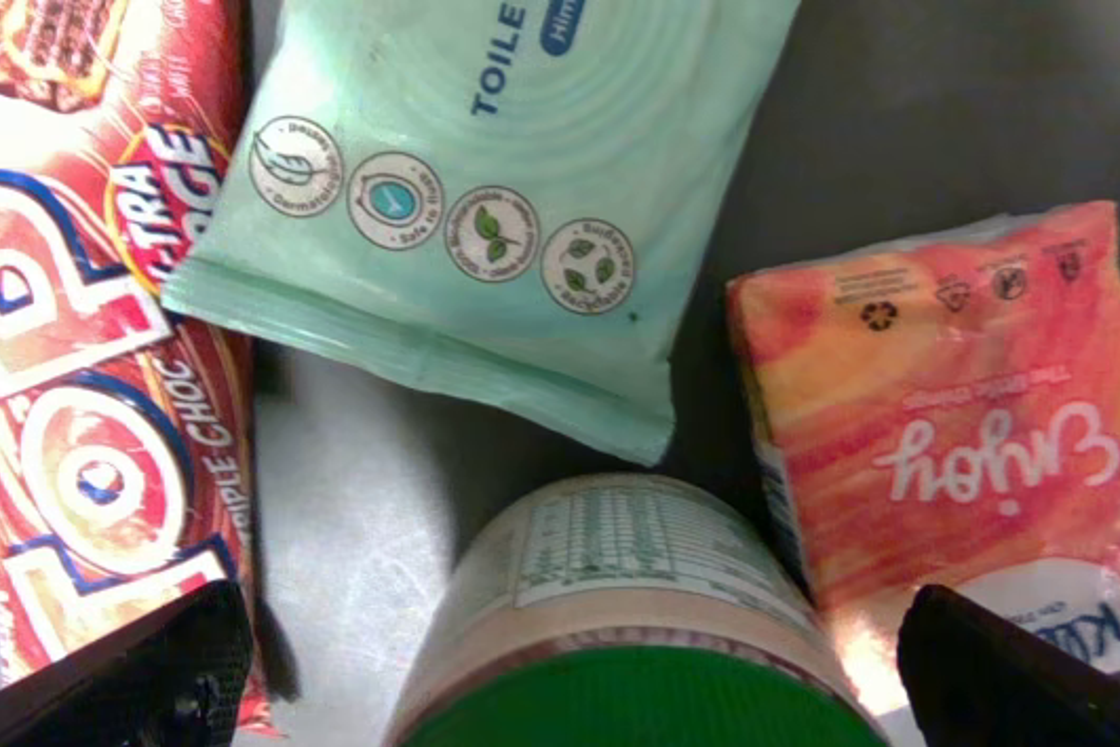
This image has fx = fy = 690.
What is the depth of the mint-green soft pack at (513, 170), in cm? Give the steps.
Real span ≈ 7.0 cm
Edge pixels: (258, 95), (711, 229)
Span in pixels = √((711 − 258)² + (229 − 95)²) = 472 px
Depth = focal length × real span ÷ span in pixels = 690 × 7.0 ÷ 472 = 10.2 cm
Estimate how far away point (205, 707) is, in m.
0.088
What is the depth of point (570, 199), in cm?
10.2
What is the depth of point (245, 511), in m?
0.125
